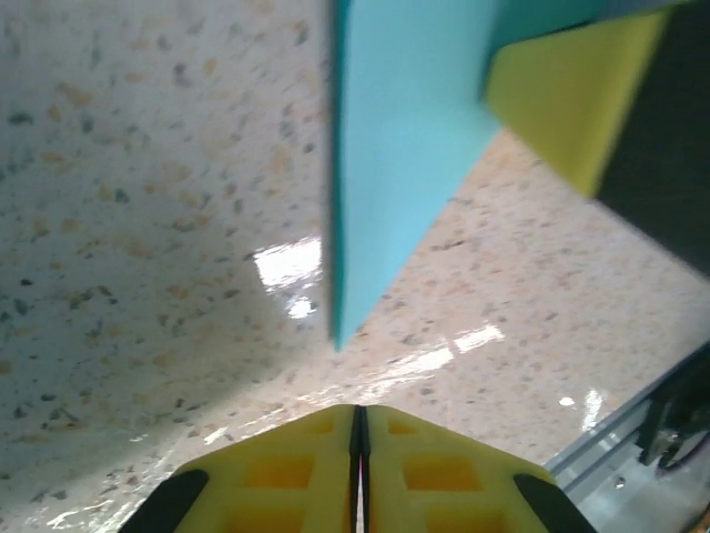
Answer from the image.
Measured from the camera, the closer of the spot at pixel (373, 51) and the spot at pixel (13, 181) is the spot at pixel (13, 181).
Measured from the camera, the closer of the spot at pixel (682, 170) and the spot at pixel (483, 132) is the spot at pixel (682, 170).
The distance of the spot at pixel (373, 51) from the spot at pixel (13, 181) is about 7 cm.
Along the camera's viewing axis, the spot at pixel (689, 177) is 8 cm out.
